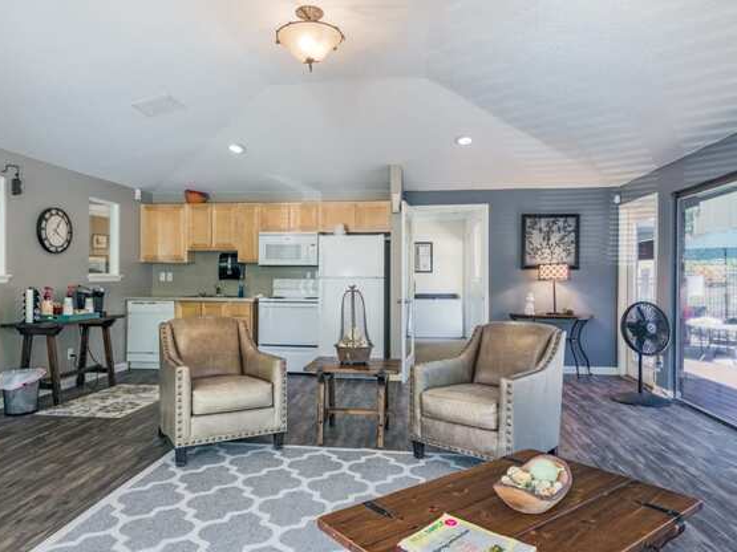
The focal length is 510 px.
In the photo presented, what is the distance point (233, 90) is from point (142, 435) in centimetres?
310

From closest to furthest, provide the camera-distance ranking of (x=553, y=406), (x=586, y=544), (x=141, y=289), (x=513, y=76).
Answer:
(x=586, y=544)
(x=553, y=406)
(x=513, y=76)
(x=141, y=289)

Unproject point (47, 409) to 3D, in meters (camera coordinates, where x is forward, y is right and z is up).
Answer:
(4.32, -2.78, -1.15)

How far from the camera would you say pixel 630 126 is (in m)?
4.44

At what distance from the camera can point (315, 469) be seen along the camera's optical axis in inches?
120

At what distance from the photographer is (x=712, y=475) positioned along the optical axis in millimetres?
3041

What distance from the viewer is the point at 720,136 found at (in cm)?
409

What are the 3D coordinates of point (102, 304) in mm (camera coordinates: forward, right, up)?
(5515, -2927, -315)

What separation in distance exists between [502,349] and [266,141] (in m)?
3.53

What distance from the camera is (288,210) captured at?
6345 millimetres

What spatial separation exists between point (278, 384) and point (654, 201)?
4244 millimetres

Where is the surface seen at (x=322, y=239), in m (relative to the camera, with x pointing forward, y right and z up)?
(5.95, -0.55, 0.43)

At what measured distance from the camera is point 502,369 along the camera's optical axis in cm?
347

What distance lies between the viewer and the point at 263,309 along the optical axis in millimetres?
6125

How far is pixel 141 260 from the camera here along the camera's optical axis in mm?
6526

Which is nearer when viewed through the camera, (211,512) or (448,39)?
(211,512)

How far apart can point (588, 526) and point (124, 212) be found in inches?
239

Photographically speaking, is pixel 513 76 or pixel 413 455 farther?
pixel 513 76

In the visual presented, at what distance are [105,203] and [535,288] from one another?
5216 millimetres

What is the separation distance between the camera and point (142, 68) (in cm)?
394

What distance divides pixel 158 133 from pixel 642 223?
17.1 feet

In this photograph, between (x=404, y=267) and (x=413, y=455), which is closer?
(x=413, y=455)

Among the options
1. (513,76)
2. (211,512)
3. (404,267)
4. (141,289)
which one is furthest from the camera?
(141,289)
